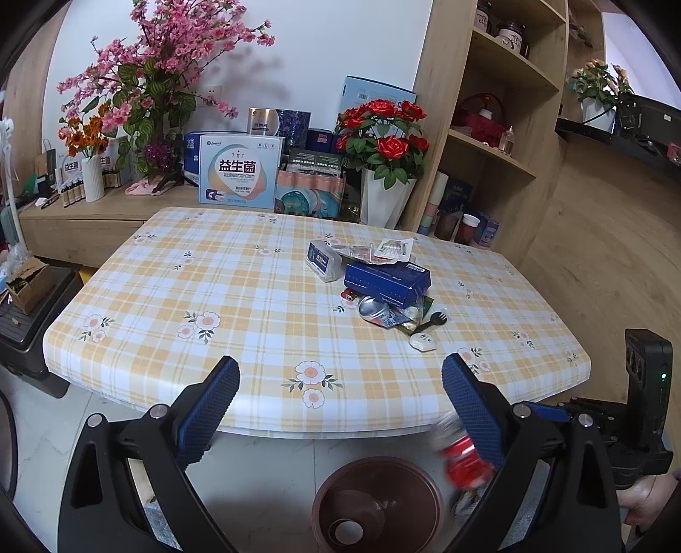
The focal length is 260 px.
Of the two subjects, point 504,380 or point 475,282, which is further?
point 475,282

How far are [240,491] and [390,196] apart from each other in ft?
3.114

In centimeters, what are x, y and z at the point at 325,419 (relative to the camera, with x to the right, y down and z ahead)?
(-1.6, 16.4, 28.4)

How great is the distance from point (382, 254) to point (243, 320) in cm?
28.7

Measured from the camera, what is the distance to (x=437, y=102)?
2.061 ft

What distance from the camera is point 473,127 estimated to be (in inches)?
30.27

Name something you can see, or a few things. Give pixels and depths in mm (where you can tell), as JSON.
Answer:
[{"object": "white packet", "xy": [422, 341], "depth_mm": 393}, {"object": "black spork", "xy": [434, 319], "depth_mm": 462}, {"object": "brown round bin", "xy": [379, 506]}, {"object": "checked tablecloth table", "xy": [213, 298], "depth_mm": 395}, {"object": "black case", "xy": [26, 323]}, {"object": "blue box", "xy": [387, 281], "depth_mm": 408}]

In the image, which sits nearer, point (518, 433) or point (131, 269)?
point (518, 433)

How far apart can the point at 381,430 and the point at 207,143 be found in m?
0.860

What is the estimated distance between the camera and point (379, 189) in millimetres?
736

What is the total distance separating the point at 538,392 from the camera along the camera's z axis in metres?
0.358

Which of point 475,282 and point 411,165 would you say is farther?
point 411,165

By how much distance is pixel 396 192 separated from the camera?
740 millimetres

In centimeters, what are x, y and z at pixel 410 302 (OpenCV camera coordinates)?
(11.5, 3.1, 40.9)

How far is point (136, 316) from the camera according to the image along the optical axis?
0.319 metres

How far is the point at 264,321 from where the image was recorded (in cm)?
38.3

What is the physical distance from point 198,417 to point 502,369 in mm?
477

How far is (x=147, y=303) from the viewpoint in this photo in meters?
0.348
